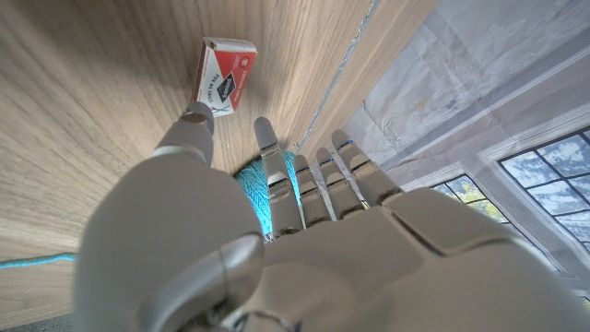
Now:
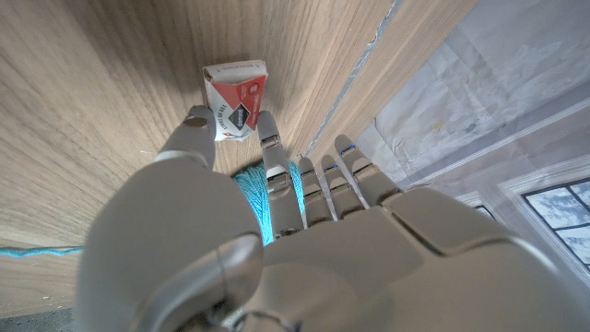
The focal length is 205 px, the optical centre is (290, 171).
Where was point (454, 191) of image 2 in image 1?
[439, 163]
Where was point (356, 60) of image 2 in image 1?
[342, 55]
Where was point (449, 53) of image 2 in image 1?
[428, 33]
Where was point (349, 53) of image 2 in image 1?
[336, 51]
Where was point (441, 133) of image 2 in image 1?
[425, 110]
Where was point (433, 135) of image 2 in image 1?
[418, 112]
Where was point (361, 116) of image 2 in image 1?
[351, 101]
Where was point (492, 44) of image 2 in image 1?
[466, 24]
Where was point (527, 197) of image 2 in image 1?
[502, 163]
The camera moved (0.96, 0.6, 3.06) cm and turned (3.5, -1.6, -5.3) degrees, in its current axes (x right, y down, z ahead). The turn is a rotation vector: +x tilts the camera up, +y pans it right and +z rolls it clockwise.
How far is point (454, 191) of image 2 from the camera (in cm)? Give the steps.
Match in image 1: (439, 163)
Lens distortion: small
With the camera's turn undone = (439, 163) rotated by (-3.5, 1.6, 5.3) degrees = (448, 190)
Disparity in x = 448 - 454 = -6 px, too small to triangulate
Estimated depth: about 47.5 cm
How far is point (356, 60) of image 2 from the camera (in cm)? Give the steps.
Match in image 1: (342, 55)
Lens distortion: small, but non-square pixels can throw off triangulation
Estimated depth: about 25.0 cm
